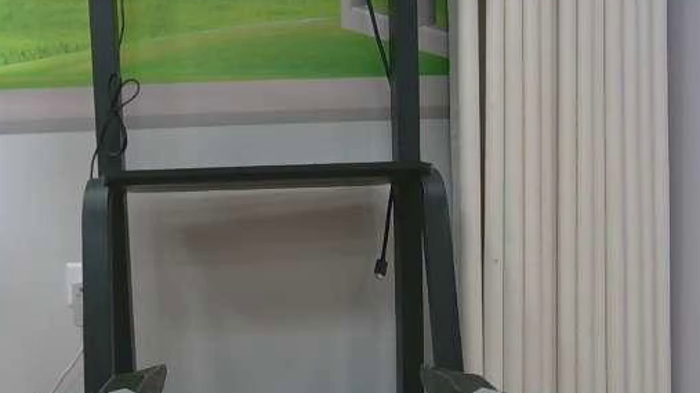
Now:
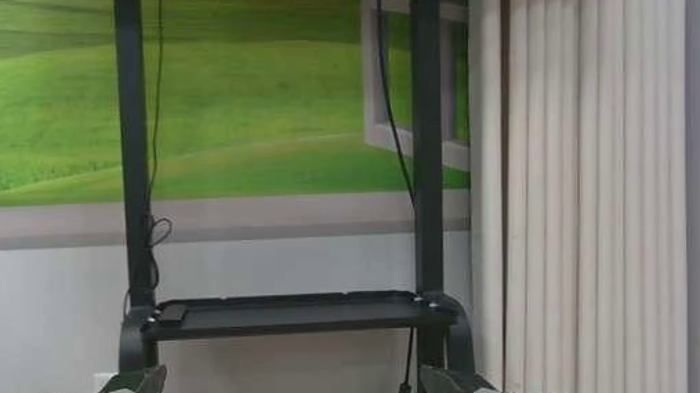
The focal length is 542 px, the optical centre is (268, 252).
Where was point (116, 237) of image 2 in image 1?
[85, 123]
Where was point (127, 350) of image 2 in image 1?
[91, 208]
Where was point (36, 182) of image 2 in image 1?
[6, 65]
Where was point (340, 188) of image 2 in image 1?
[316, 73]
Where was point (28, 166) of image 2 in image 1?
out of view
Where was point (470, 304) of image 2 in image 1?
[449, 193]
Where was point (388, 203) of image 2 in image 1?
[366, 89]
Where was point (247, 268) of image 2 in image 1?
[222, 155]
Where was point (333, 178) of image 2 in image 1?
[309, 63]
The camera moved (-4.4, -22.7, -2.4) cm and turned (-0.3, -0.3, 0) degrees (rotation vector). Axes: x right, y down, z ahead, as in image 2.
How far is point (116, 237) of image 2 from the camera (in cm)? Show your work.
Same point in image 1: (85, 123)
Lens distortion: small
With the camera's turn undone = (85, 123) rotated by (0.3, 0.3, 0) degrees = (88, 120)
Shift in y = 120 - 237 = -117 px
Pixels from centre = 120 - 252 = -132 px
Depth = (focal length · move down - pixels from centre · move ahead) / shift = (542 · (-22.7) - (-132) · (-2.4)) / (-117) = (-12303.4 - 316.8) / (-117) = -12620.2 / (-117) = 107.9 cm
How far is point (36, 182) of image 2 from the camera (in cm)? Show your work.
Same point in image 1: (6, 65)
Lens distortion: small
With the camera's turn undone = (6, 65) rotated by (0.3, 0.3, 0) degrees = (9, 62)
Shift in y = 62 - 182 = -120 px
Pixels from centre = 62 - 252 = -190 px
Depth = (focal length · move down - pixels from centre · move ahead) / shift = (542 · (-22.7) - (-190) · (-2.4)) / (-120) = (-12303.4 - 456) / (-120) = -12759.4 / (-120) = 106.3 cm
